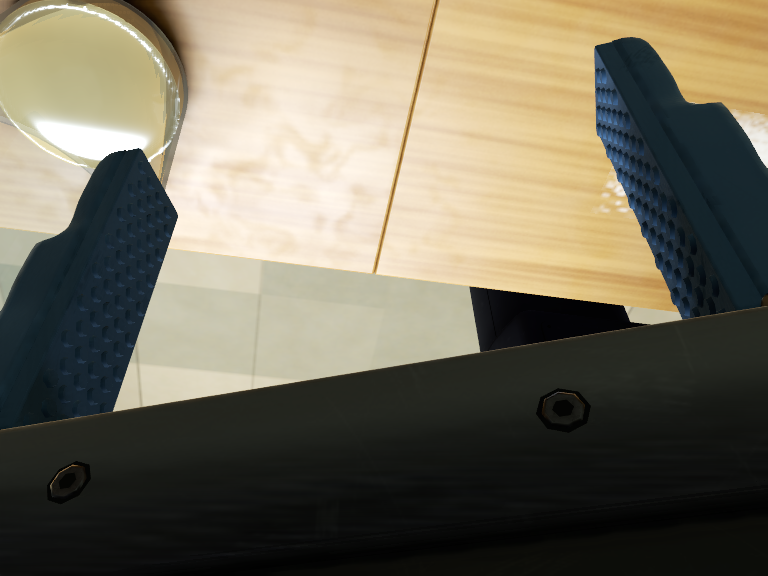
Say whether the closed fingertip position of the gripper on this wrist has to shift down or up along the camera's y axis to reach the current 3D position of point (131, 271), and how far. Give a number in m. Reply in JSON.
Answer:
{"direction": "down", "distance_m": 0.030}

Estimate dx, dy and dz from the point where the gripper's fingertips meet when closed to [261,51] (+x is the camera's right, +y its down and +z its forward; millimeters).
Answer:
(-60, -90, 206)

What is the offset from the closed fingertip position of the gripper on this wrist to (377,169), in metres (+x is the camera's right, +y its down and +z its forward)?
(0.000, -0.037, 0.255)

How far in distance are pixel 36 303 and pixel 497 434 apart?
8.9 centimetres

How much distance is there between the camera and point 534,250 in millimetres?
450

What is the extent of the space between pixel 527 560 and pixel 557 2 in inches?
13.43

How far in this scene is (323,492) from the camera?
63mm

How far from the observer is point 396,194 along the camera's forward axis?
0.419 metres

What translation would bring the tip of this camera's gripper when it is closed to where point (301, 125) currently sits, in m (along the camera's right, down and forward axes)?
(-0.043, -0.058, 0.235)

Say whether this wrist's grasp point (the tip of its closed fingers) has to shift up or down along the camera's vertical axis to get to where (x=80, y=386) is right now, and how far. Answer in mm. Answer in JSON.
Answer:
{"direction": "down", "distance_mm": 50}

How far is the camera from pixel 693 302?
0.329 ft

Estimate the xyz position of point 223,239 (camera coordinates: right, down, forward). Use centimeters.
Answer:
(-10.3, -3.1, 43.9)

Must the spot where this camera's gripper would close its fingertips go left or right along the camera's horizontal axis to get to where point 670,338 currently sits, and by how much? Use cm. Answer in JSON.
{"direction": "right", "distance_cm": 3.1}

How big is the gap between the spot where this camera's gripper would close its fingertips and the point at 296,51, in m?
0.229

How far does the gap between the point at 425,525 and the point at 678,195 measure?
6.6 cm

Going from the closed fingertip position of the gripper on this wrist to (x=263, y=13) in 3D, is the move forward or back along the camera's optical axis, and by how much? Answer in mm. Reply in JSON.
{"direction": "forward", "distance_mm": 193}

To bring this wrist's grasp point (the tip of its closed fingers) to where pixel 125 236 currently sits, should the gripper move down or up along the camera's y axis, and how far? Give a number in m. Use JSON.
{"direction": "down", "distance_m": 0.023}

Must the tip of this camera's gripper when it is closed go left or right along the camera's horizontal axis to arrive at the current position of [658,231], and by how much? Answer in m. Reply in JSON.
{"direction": "right", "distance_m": 0.049}

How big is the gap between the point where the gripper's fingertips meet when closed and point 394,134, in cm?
24.6

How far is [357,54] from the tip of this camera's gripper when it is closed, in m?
0.226
